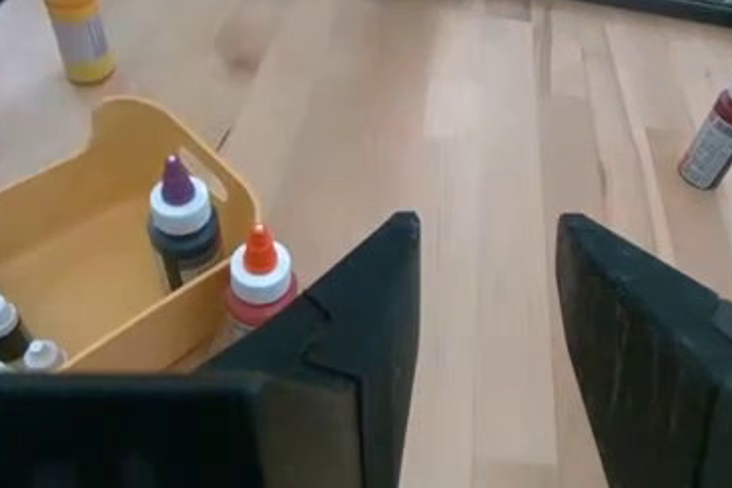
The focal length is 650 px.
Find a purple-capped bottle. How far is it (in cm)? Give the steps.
Pixel: (179, 221)
Edge pixels: (149, 230), (213, 208)
Apparent size = √((213 − 149)² + (230 − 208)²) = 68 px
Physical size ≈ 3.3 cm
Distance from the camera = focal length × physical size ÷ apparent size = 650 × 3.3 ÷ 68 = 31.5 cm
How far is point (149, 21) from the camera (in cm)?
56.6
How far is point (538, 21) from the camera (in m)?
0.657
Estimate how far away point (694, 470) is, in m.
0.061
